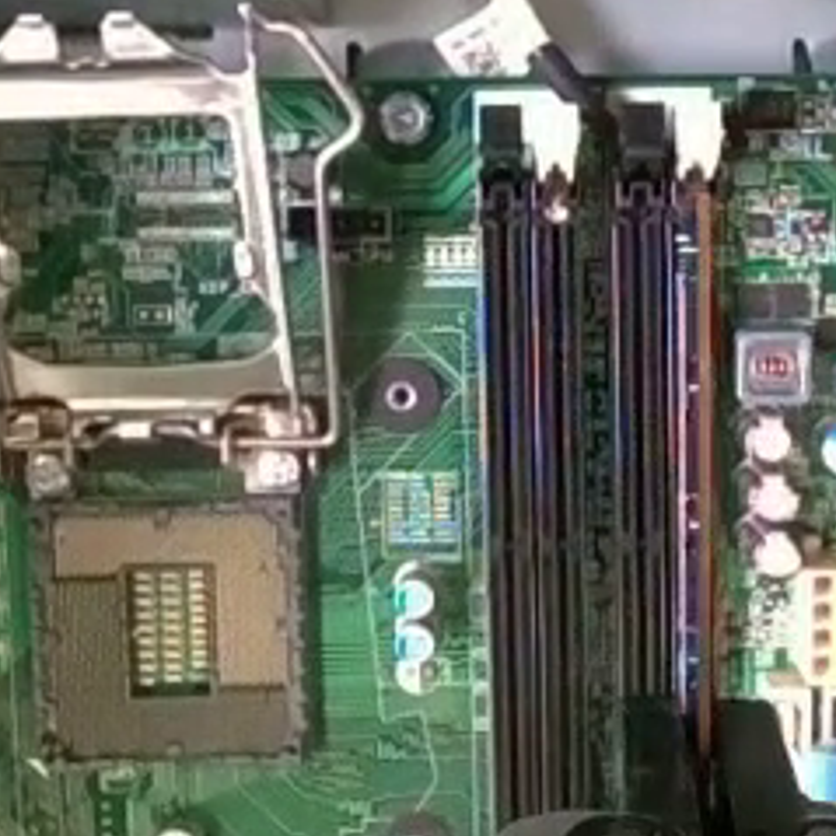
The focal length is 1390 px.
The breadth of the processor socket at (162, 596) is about 39 mm.
